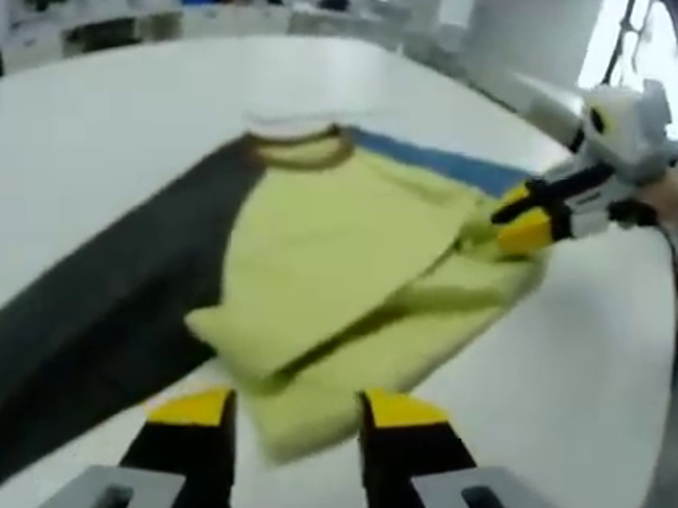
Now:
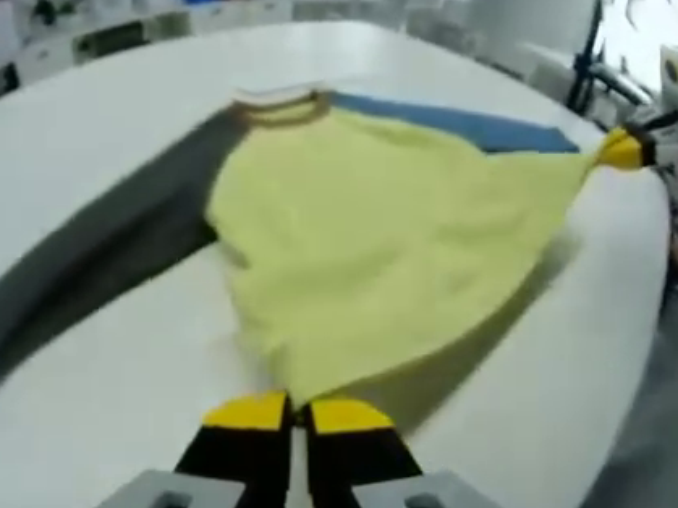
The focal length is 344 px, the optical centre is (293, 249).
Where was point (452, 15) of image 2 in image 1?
[448, 40]
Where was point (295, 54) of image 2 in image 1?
[303, 73]
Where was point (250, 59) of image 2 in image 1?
[254, 74]
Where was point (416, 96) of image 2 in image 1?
[439, 139]
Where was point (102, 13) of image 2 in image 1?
[96, 5]
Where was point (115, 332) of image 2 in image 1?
hidden
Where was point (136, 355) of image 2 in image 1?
hidden
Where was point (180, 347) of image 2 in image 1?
hidden
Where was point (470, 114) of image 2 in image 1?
[494, 164]
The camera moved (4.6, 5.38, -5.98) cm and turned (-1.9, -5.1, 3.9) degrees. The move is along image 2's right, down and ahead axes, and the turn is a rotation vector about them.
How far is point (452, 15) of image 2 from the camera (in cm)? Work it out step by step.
In image 1: (448, 40)
Lens distortion: too large to triangulate
Estimated depth ≈ 273.8 cm
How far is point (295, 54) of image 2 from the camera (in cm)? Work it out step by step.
In image 1: (303, 73)
Lens distortion: too large to triangulate
Estimated depth ≈ 65.6 cm
